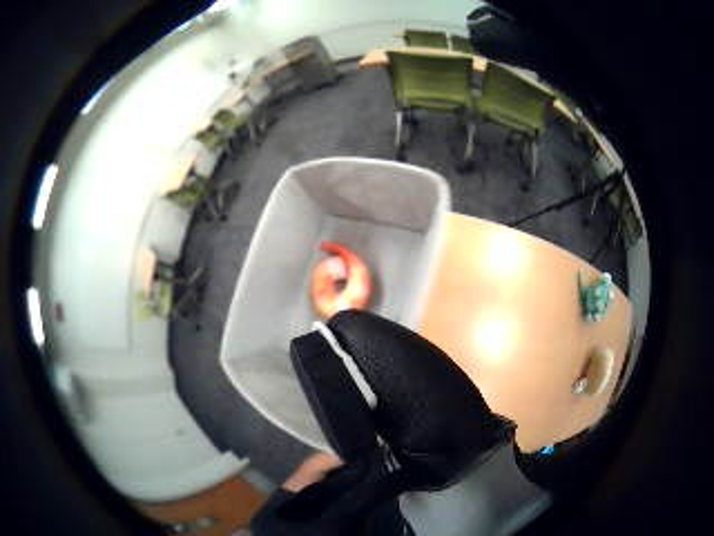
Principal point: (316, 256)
> How far is point [378, 130] away from point [222, 298]? Measure in meters.
roughly 2.08 m
> i need the depth for point [235, 206]
Measure in meters.
roughly 1.71 m
> Give me the range from the camera to point [222, 298]. Measure in meters.
roughly 1.48 m
> In this image, which is closer: point [177, 309] or point [378, 130]?
point [378, 130]
> Checking: how far is point [168, 175] from point [324, 141]? Measure in meters.
roughly 1.81 m
> Distance from camera to point [224, 117]: does it exceed 3 m? Reply YES or NO.
NO
> How far away does point [324, 141] sit from the point where this was shot? Measure in meters.
roughly 1.45 m
